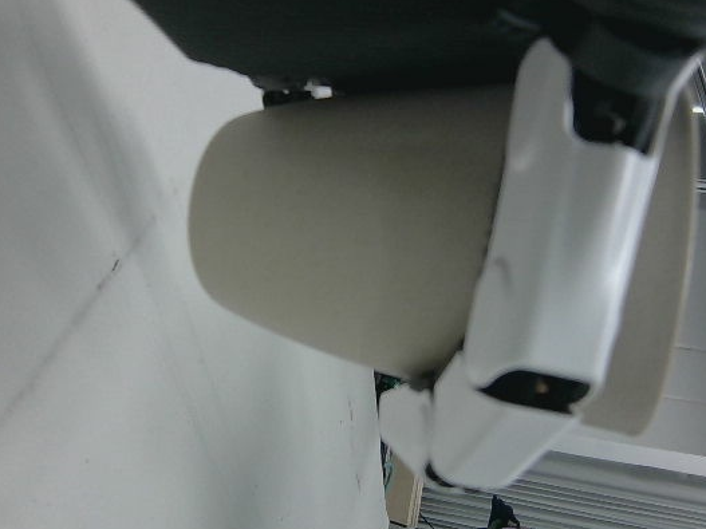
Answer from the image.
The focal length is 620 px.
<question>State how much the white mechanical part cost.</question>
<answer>The photo can't show what the white mechanical part cost.</answer>
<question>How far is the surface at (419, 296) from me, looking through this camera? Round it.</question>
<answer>approx. 11 centimetres</answer>
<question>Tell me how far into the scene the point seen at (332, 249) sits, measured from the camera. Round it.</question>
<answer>approx. 12 centimetres</answer>
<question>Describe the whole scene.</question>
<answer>A close-up shows a white mechanical part with black details, next to smooth beige panels with rounded edges. A pale surface with dark scuff marks fills the left side, and a dark part crosses the top. Part of a room with ridged grey panelling shows at the lower right.</answer>
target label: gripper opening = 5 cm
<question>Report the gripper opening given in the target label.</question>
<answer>5 cm</answer>
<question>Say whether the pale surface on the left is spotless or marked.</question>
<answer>Marked with dark scuffs</answer>
